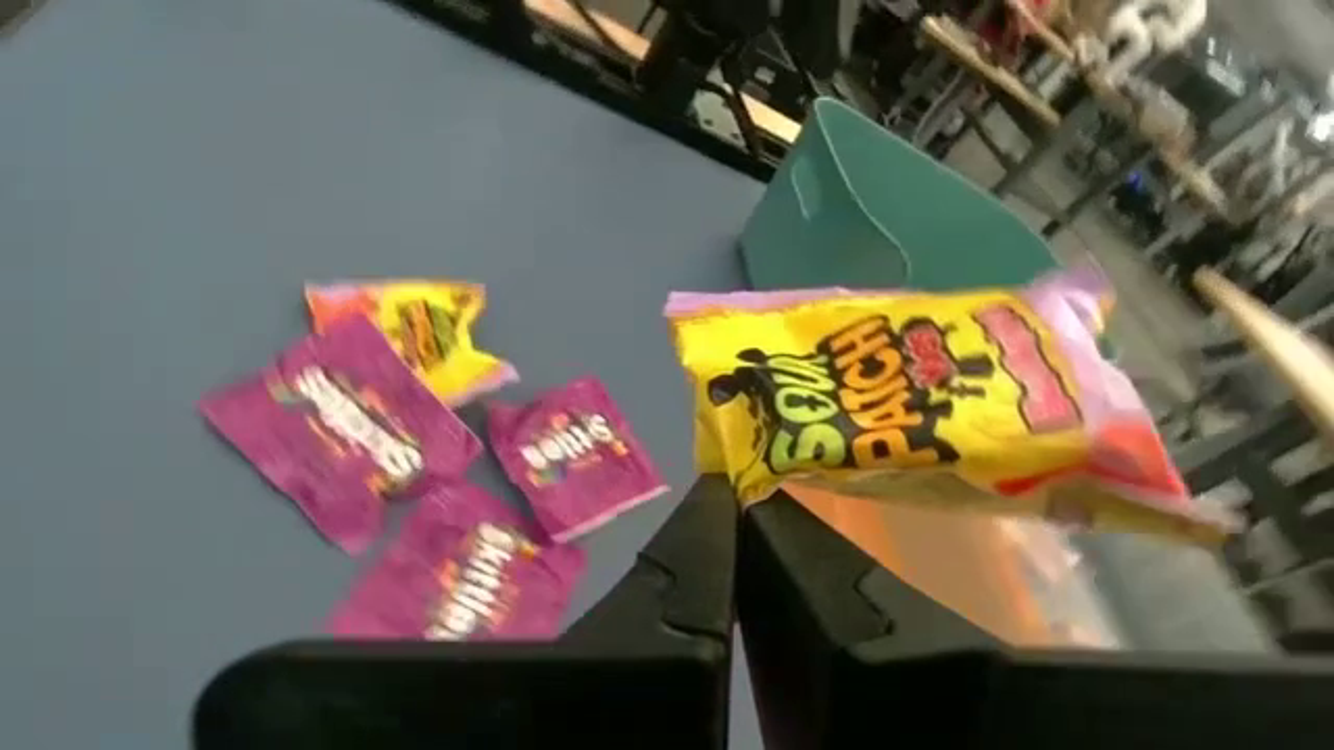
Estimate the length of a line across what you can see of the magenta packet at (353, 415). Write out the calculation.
Actual span ~ 6.7 cm
Edges: (277, 486), (406, 368)
Span in pixels = sqrt((406 - 277)**2 + (486 - 368)**2) = 175 px
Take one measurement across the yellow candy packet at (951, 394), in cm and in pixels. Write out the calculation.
Actual span ~ 3.3 cm
Edges: (942, 505), (961, 294)
Span in pixels = sqrt((961 - 942)**2 + (505 - 294)**2) = 212 px
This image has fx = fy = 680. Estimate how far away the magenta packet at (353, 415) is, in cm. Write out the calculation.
Depth = focal length * actual span / span in pixels = 680 * 6.7 / 175 = 26.0 cm
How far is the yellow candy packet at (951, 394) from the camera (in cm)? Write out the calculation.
Depth = focal length * actual span / span in pixels = 680 * 3.3 / 212 = 10.6 cm
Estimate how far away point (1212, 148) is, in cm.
392.5
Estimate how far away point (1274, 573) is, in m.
2.203
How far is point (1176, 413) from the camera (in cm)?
351.5
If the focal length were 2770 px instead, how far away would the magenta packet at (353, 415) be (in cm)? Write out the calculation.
Depth = focal length * actual span / span in pixels = 2770 * 6.7 / 175 = 106.1 cm
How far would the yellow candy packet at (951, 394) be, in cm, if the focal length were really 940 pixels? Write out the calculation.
Depth = focal length * actual span / span in pixels = 940 * 3.3 / 212 = 14.6 cm
